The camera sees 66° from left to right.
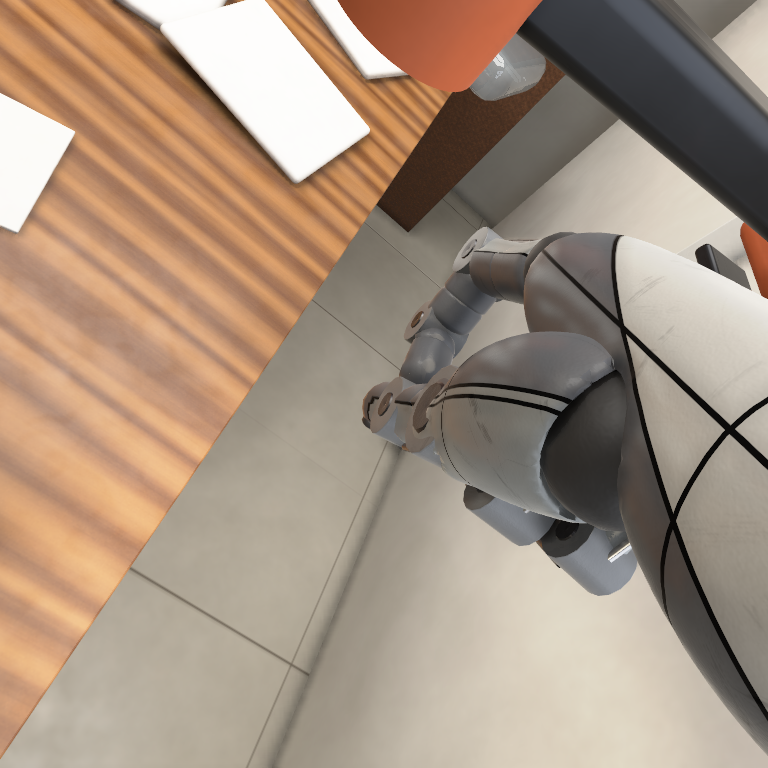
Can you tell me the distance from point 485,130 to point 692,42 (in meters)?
1.729

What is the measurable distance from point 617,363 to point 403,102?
113.7 cm

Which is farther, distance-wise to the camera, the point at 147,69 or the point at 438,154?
the point at 438,154

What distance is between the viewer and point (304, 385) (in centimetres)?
163.2

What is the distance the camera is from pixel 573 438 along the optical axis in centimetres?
8.4

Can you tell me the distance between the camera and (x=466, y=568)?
1.084 meters

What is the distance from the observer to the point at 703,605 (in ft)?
0.201

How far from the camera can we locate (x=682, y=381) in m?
0.072

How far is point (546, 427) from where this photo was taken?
0.087m

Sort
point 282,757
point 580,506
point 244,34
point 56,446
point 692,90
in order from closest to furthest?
1. point 580,506
2. point 692,90
3. point 56,446
4. point 244,34
5. point 282,757

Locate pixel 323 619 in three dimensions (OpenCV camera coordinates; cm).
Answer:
(-14.1, 54.7, 138.5)

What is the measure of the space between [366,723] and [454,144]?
162.1 centimetres

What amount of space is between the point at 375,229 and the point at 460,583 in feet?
4.487

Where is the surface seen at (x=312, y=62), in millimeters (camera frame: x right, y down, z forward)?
(-113, -509, 943)

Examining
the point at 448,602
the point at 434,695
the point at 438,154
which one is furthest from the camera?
the point at 438,154

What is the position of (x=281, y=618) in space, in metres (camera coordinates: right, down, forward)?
(-0.229, 0.523, 1.330)

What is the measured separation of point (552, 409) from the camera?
0.086 meters

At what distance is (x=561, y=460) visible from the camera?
8.5cm

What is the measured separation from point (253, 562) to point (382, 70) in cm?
104.6

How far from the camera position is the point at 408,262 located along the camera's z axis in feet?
6.938

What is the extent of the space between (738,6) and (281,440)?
1.833 metres

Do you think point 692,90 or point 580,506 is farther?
point 692,90

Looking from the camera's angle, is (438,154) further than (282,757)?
Yes
